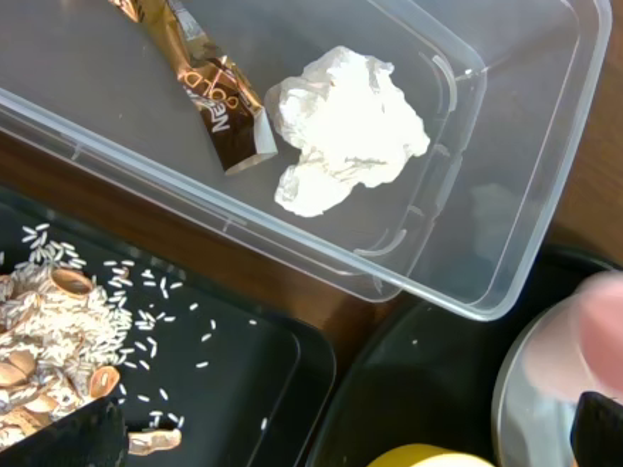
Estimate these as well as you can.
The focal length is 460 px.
Q: How should I move, left or right, to get my gripper in line with the tray located at (249, 399)?
A: left
Q: What is the fingertip distance to the small pink cup located at (609, 342)?
A: approx. 25.1 centimeters
Q: After a 20 centimeters push forward along its pointing axis, is the end effector still shy of the tray located at (249, 399)?
A: no
